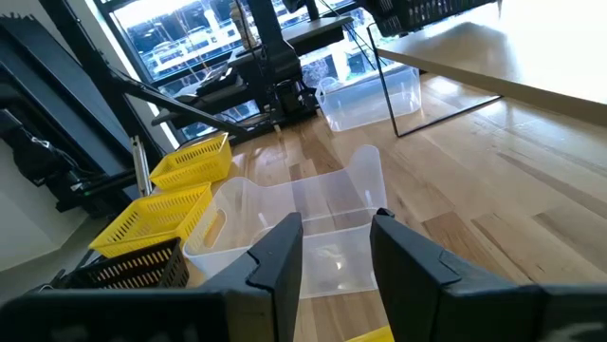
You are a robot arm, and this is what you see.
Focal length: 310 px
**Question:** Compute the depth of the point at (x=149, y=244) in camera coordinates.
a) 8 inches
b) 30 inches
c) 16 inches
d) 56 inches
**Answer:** c) 16 inches

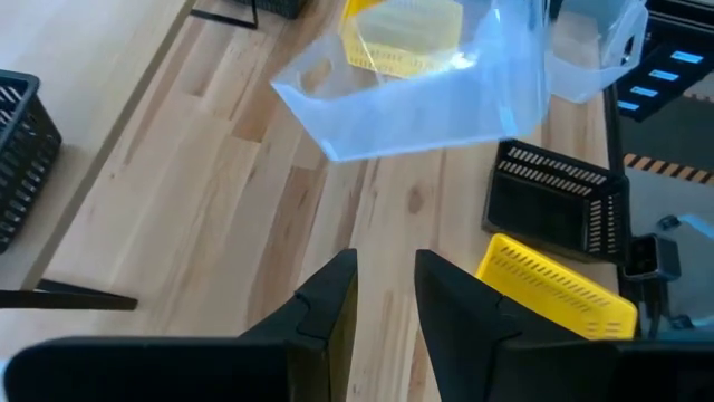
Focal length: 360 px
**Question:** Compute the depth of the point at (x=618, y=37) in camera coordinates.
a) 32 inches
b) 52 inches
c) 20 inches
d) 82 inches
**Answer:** c) 20 inches

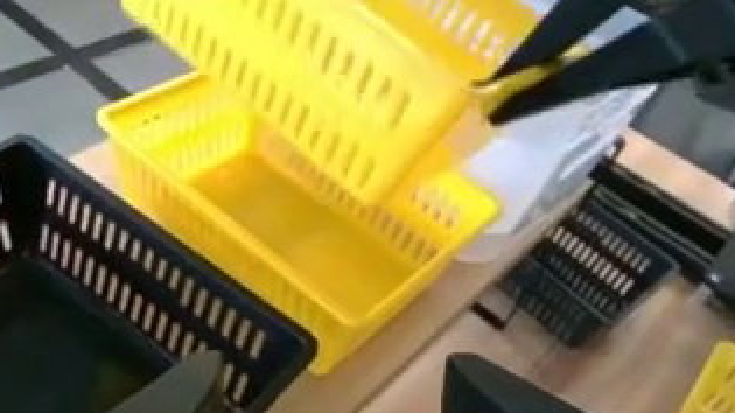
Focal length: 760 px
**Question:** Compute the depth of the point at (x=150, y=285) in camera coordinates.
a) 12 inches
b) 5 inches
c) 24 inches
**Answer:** a) 12 inches

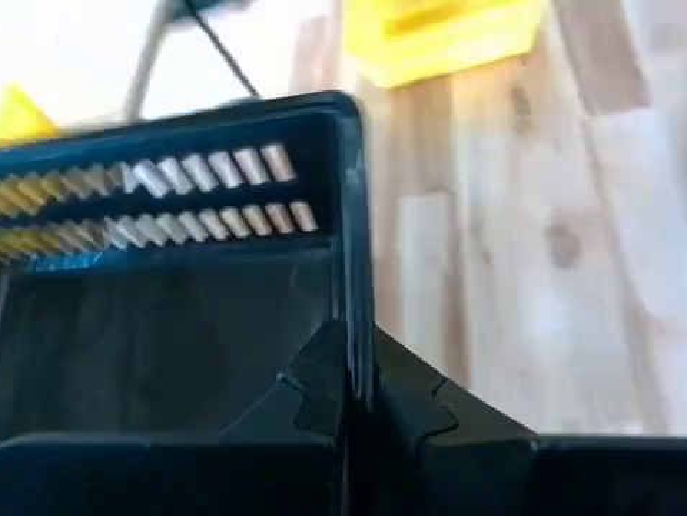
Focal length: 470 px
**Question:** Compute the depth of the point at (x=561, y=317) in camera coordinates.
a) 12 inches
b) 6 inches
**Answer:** a) 12 inches

